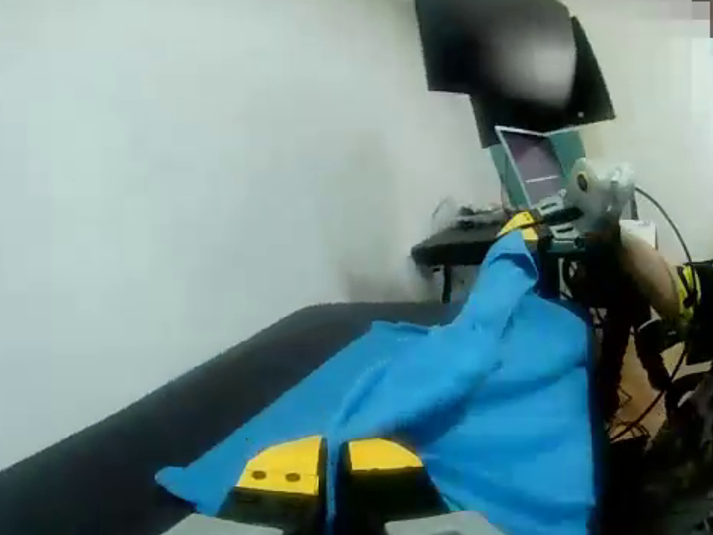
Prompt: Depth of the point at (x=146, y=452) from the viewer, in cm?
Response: 31.4 cm

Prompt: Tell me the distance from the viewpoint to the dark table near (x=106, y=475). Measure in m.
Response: 0.258 m

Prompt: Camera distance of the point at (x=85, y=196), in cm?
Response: 43.3 cm

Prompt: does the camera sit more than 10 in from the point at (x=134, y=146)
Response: yes

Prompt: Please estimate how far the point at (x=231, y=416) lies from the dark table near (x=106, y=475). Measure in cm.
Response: 21.0 cm

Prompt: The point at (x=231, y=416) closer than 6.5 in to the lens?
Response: no

